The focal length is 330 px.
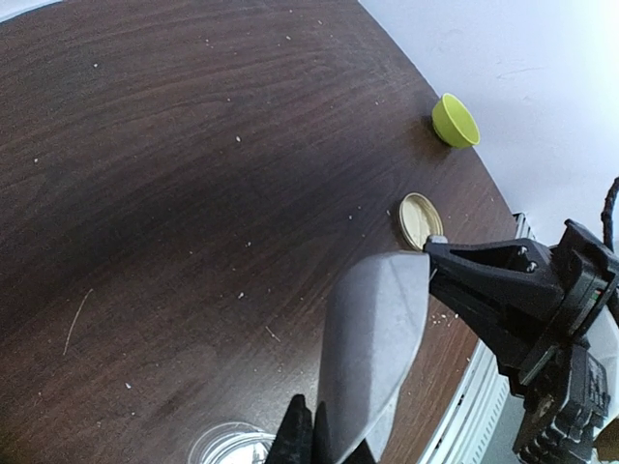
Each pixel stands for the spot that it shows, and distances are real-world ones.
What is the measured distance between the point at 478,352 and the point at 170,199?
18.04 inches

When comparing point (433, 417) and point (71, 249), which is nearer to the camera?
point (71, 249)

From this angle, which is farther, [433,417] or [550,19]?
[550,19]

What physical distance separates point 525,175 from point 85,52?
2.781 ft

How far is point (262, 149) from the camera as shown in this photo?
0.332m

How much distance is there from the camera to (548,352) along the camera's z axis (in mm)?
139

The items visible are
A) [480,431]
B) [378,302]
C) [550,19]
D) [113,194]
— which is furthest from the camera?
[550,19]

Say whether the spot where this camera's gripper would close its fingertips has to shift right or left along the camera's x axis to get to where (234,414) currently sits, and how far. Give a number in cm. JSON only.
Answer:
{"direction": "left", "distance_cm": 6.9}

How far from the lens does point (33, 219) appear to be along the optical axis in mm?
188

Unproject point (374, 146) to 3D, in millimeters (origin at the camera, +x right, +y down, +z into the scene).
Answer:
(80, -134, 441)

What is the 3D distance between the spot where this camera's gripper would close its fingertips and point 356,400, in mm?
26

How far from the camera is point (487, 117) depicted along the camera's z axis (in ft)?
2.107

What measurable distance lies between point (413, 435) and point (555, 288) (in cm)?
28.2

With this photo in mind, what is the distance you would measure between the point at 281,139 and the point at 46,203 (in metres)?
0.249

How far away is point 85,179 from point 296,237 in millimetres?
206

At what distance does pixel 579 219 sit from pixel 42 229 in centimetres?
95.0

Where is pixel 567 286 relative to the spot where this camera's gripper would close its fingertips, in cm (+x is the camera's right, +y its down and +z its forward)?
(12.4, -3.0, 3.7)

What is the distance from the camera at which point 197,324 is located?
0.244 metres

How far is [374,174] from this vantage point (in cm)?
42.0

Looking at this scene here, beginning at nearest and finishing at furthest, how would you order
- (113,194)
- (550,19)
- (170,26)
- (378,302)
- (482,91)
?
(378,302)
(113,194)
(170,26)
(550,19)
(482,91)

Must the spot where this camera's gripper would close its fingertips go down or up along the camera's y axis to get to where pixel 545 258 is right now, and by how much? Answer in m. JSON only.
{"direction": "up", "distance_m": 0.043}

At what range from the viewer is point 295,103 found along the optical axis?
15.03 inches

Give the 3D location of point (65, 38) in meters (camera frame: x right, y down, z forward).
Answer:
(-0.275, -0.221, 0.232)

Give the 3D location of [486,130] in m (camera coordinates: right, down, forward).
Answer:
(0.392, -0.257, 0.662)

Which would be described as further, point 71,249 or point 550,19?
point 550,19

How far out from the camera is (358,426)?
0.222 ft

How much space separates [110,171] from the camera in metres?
0.237
